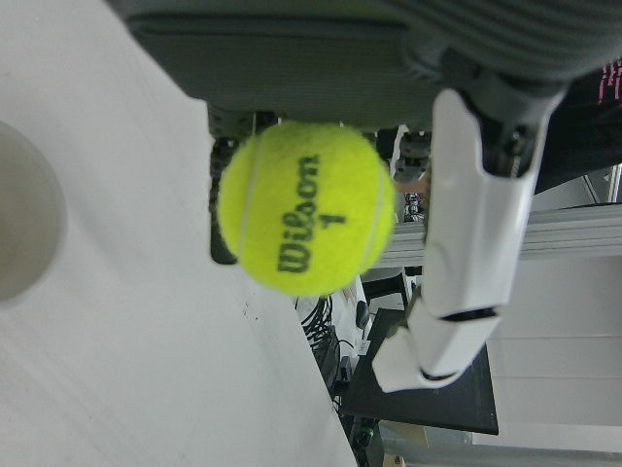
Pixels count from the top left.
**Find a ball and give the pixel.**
306,208

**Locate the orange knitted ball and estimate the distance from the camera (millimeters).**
There isn't an orange knitted ball in this view.

